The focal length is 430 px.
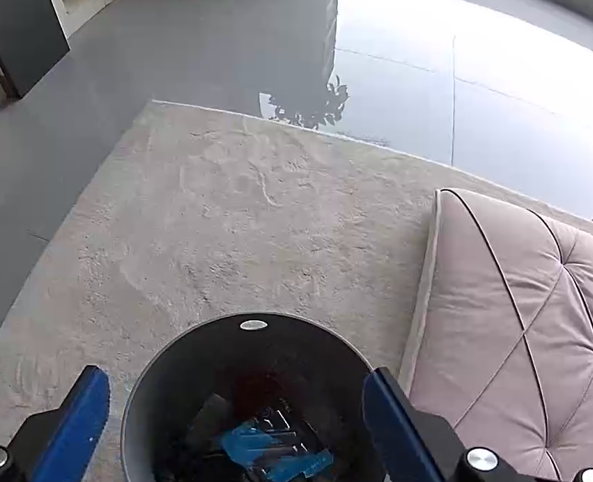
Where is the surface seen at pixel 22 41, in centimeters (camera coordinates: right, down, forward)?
(-75.3, -59.1, 94.2)

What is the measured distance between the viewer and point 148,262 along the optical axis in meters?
0.714

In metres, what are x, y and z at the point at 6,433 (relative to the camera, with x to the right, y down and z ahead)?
(-0.462, 0.313, 0.526)

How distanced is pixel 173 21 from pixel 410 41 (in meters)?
0.744

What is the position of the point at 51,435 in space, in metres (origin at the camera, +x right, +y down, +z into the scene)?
(-0.053, 0.043, 0.077)

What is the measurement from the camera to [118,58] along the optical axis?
1100mm

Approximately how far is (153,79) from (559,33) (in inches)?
61.31

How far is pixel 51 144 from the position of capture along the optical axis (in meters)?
0.896

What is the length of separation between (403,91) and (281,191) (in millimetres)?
469

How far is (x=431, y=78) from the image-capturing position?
106.4 centimetres

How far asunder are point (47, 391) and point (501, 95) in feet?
4.138

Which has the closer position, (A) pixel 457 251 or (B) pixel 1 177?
(A) pixel 457 251

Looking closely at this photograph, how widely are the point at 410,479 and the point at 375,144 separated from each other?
0.876 m

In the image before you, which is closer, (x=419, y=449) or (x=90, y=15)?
(x=419, y=449)

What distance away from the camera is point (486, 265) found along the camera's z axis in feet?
1.991

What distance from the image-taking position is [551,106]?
41.46 inches

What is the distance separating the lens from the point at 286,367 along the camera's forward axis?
19.79 inches

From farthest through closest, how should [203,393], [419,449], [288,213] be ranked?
[288,213], [203,393], [419,449]

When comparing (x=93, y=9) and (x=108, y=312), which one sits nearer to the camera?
(x=108, y=312)

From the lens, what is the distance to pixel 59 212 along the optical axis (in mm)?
782

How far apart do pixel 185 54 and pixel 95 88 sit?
267 millimetres

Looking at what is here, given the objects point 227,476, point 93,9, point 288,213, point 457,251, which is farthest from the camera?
point 93,9

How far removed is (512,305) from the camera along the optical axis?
57.2cm
